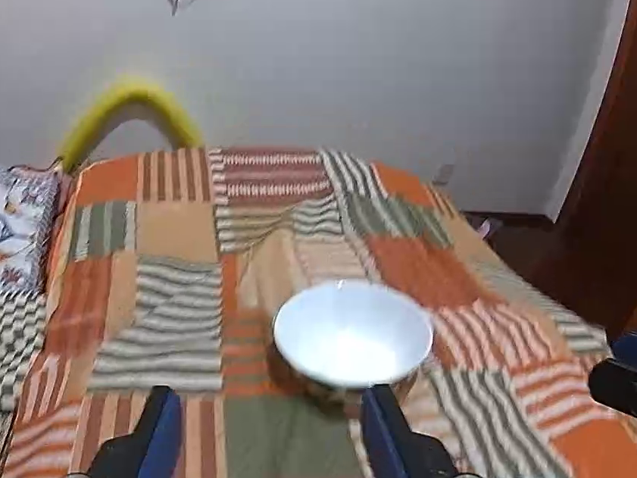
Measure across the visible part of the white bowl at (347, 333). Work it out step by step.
Actual size: about 14.6 cm
Edge pixels: (273, 334), (432, 334)
Size in pixels = 432 - 273 = 159 px
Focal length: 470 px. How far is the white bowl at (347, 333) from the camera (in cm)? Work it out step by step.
Depth = focal length * actual size / size in pixels = 470 * 14.6 / 159 = 43.2 cm
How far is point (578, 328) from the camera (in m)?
0.519
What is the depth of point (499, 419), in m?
0.391
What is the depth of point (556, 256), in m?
2.090
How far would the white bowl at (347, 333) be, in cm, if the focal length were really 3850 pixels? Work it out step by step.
Depth = focal length * actual size / size in pixels = 3850 * 14.6 / 159 = 353.5 cm
